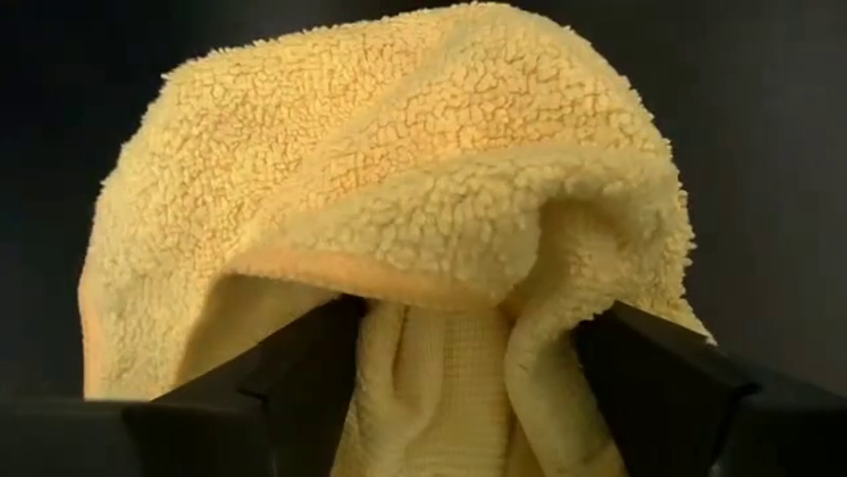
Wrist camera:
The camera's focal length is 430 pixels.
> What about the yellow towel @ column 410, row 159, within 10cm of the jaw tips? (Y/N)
Y
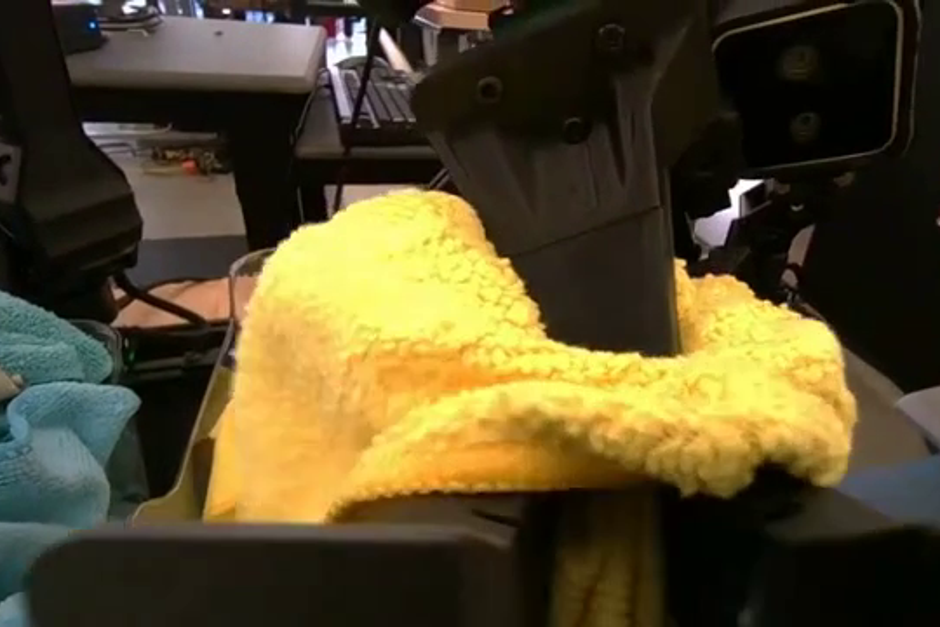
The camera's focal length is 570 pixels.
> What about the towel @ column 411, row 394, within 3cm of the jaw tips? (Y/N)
N
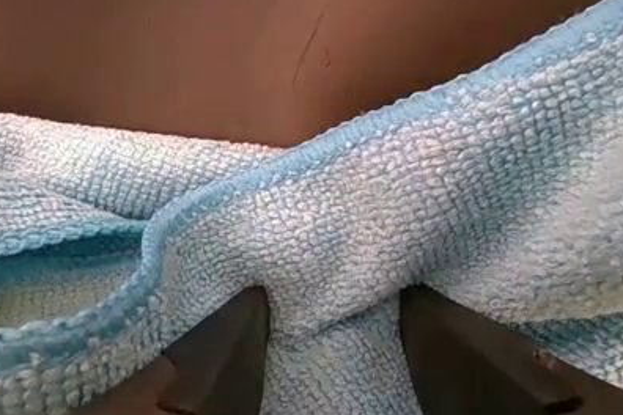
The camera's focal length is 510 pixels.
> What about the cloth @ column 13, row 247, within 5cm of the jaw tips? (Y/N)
N
